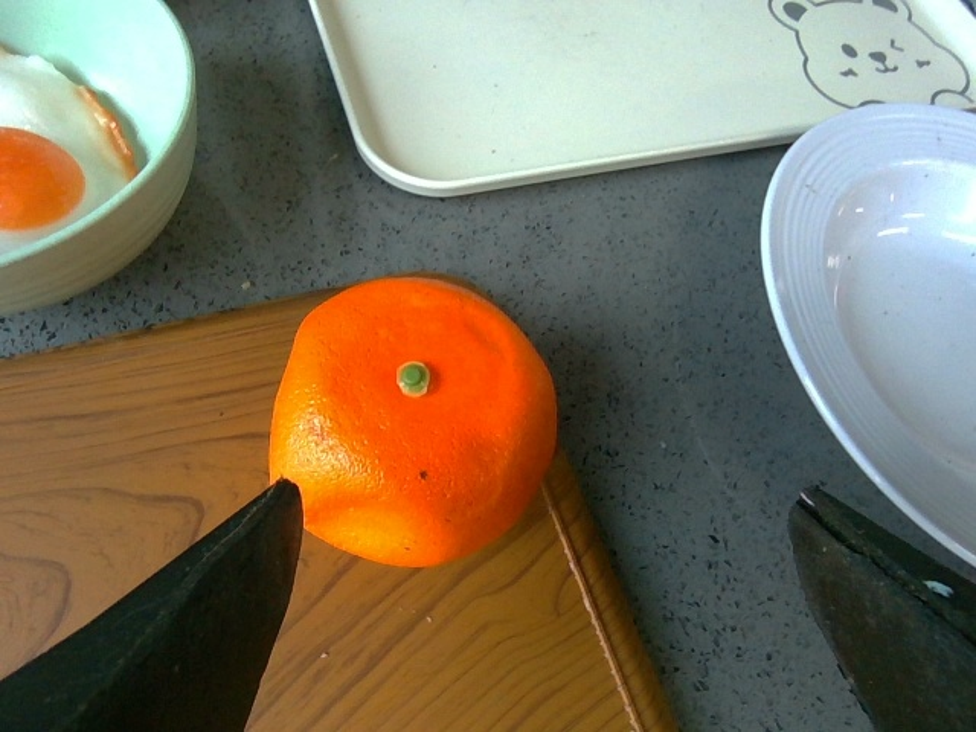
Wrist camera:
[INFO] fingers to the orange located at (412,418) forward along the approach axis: 1.3 inches
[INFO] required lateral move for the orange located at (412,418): left
